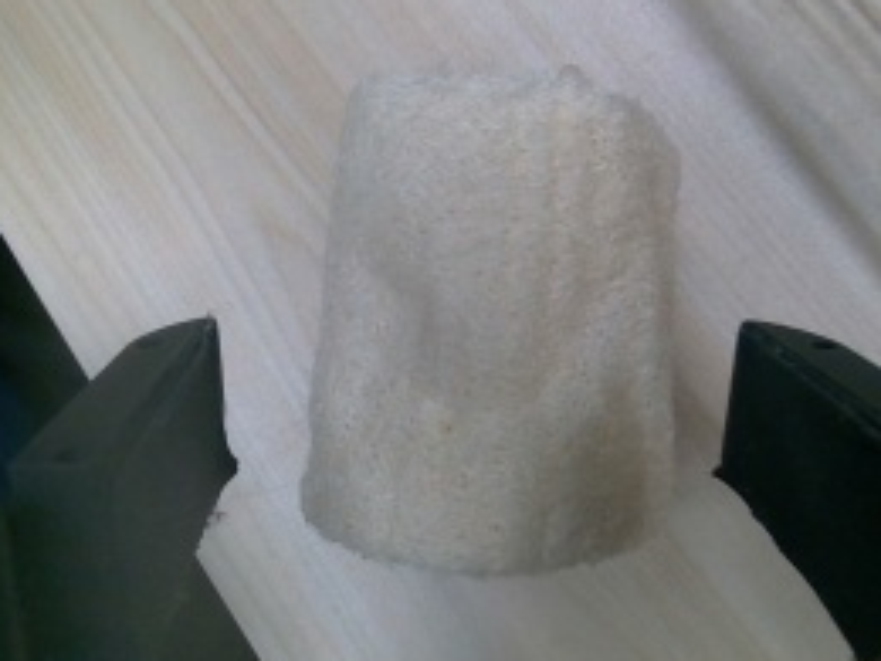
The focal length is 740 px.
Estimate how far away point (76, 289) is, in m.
0.21
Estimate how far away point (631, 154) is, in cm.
11.3
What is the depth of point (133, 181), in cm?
20.3
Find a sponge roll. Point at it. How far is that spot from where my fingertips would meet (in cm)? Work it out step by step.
Where the fingertips would meet: pixel (466, 360), depth ≈ 11.2 cm
Sponge roll: pixel (499, 320), depth ≈ 11.0 cm
Ahead = object depth - fingertip depth = 11.0 - 11.2 = -0.2 cm
Right of the fingertips ≈ 0.5 cm
Down from the fingertips ≈ -0.6 cm
Total distance = √(ahead² + right² + down²) = √((-0.2)² + 0.5² + (-0.6)²) = 0.8 cm
